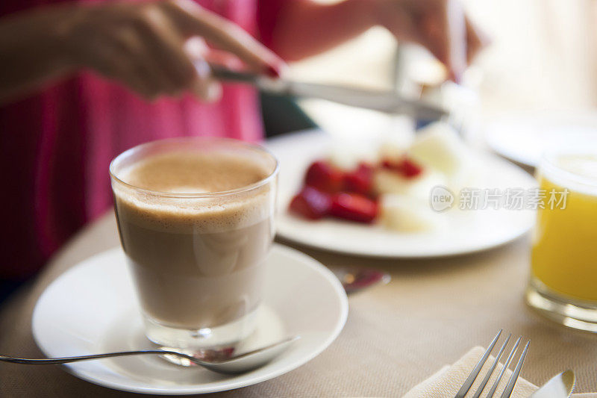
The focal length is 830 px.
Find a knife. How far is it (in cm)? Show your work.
Pixel: (335, 95)
Opposite edges: (212, 72), (447, 113)
Size in pixels = √((447 − 212)² + (113 − 72)²) = 239 px
True size ≈ 16.7 cm
Depth = focal length × true size ÷ size in pixels = 830 × 16.7 ÷ 239 = 58.0 cm
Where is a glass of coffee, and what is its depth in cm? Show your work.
Pixel: (196, 236)
Opposite edges: (192, 139), (202, 348)
Size in pixels = √((202 − 192)² + (348 − 139)²) = 209 px
True size ≈ 11.1 cm
Depth = focal length × true size ÷ size in pixels = 830 × 11.1 ÷ 209 = 44.1 cm
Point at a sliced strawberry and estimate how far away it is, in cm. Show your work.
Pixel: (354, 207)
Opposite edges: (331, 203), (377, 211)
Size in pixels = √((377 − 331)² + (211 − 203)²) = 47 px
True size ≈ 3.2 cm
Depth = focal length × true size ÷ size in pixels = 830 × 3.2 ÷ 47 = 56.5 cm
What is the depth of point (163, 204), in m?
0.418
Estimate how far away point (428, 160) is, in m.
0.658
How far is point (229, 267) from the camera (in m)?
0.436
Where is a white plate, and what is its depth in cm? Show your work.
Pixel: (118, 323)
Opposite edges: (33, 332), (346, 314)
Size in pixels = √((346 − 33)² + (332 − 314)²) = 314 px
True size ≈ 16.9 cm
Depth = focal length × true size ÷ size in pixels = 830 × 16.9 ÷ 314 = 44.7 cm
